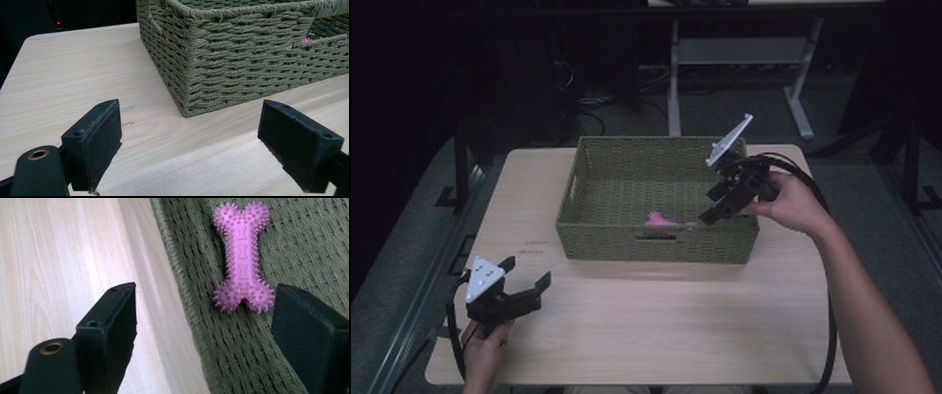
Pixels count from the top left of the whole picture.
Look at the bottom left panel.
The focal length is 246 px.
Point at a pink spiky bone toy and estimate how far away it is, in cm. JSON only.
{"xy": [243, 259], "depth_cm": 24.5}
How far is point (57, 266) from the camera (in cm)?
29.8
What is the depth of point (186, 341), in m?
0.261
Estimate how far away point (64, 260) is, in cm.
29.9
